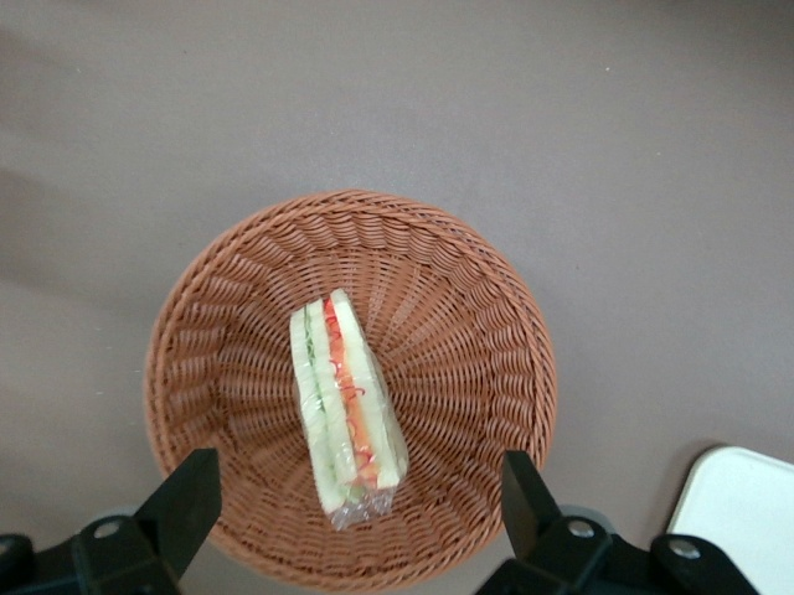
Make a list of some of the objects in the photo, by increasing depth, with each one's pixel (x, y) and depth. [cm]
wrapped sandwich: [359, 456], 28.0 cm
brown wicker basket: [463, 347], 38.1 cm
white plastic board: [738, 500], 41.1 cm

